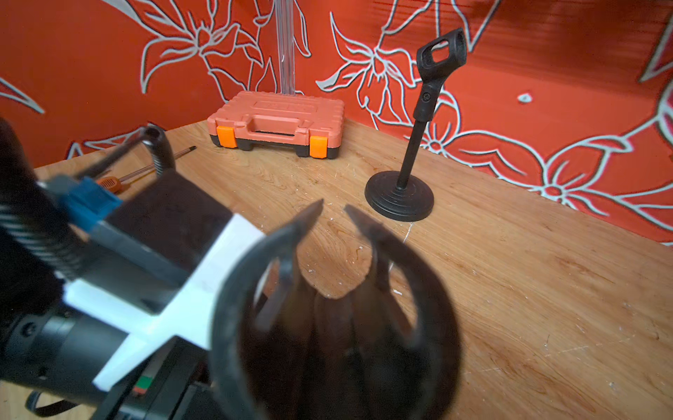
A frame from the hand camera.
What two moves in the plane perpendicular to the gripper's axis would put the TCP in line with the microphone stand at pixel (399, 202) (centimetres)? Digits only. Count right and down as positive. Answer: (+10.8, +7.5)
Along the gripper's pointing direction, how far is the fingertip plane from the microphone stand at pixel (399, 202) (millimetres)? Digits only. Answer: 273
